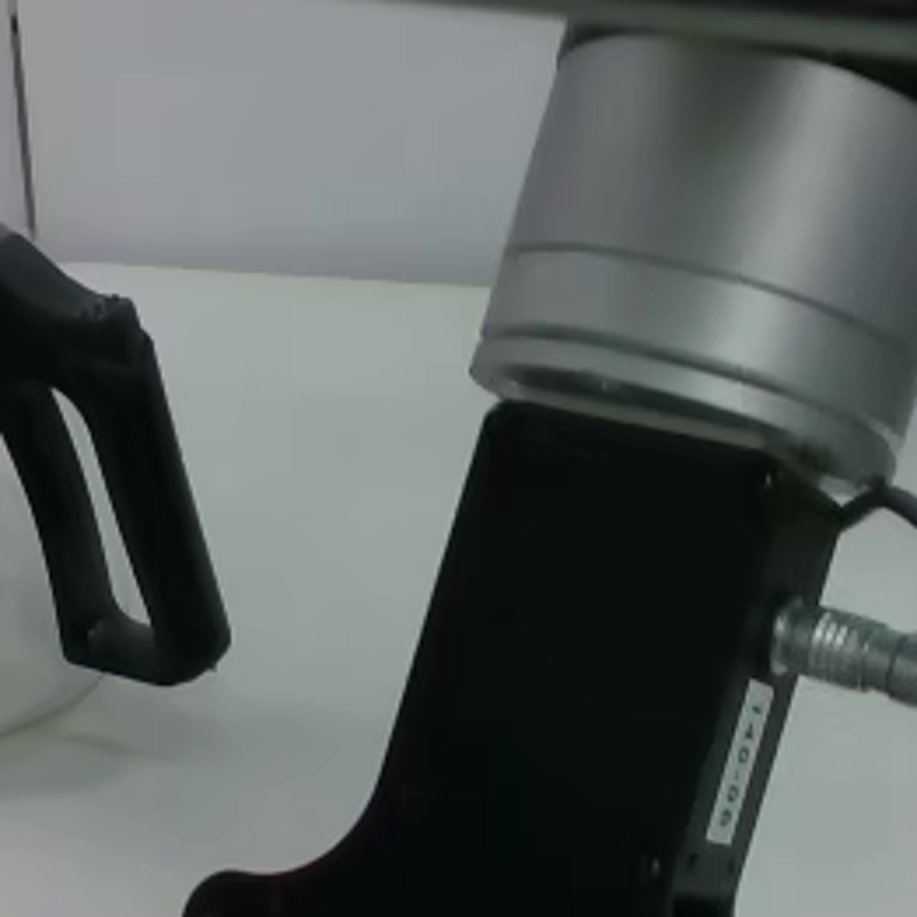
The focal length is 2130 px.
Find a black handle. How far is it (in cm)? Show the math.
Location: (36, 337)
Endpoints: (13, 235), (173, 680)
Apparent span = √((173 − 13)² + (680 − 235)²) = 473 px
Physical span ≈ 10.7 cm
Distance = focal length × physical span ÷ apparent span = 2130 × 10.7 ÷ 473 = 48.2 cm
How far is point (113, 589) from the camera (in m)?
0.509
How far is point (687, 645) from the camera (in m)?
0.236
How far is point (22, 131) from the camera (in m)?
0.881
